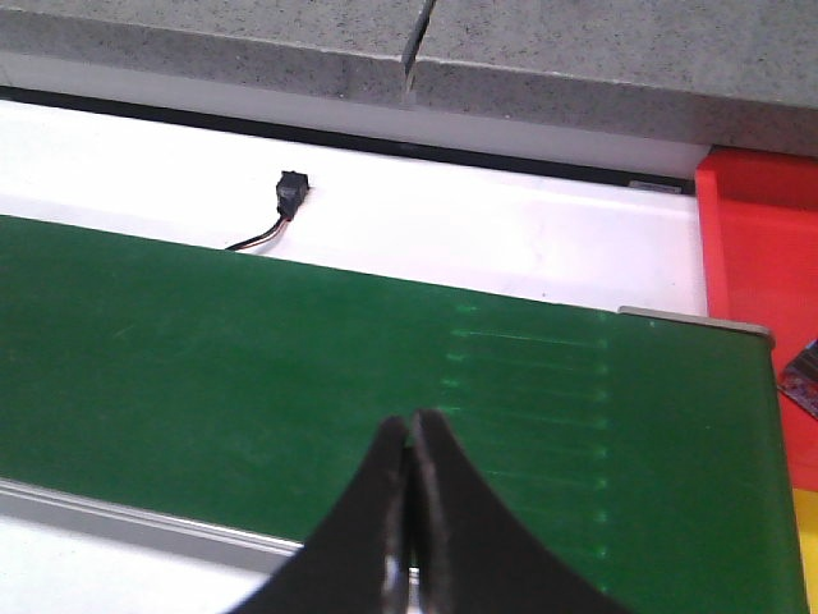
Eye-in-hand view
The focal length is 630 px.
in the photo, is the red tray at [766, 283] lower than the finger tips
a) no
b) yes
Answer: a) no
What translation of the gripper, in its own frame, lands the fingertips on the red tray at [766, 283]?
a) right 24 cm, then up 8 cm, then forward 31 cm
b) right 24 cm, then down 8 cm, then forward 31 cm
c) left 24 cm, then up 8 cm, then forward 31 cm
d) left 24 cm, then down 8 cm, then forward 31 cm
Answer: b) right 24 cm, then down 8 cm, then forward 31 cm
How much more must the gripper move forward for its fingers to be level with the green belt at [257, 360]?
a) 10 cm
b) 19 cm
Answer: b) 19 cm
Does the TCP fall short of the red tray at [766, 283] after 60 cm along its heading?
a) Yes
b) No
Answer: b) No
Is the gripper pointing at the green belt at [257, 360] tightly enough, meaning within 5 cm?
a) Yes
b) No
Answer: b) No
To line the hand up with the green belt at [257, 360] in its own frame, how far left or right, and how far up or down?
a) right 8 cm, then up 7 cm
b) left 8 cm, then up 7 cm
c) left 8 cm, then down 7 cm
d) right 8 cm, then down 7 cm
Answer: c) left 8 cm, then down 7 cm
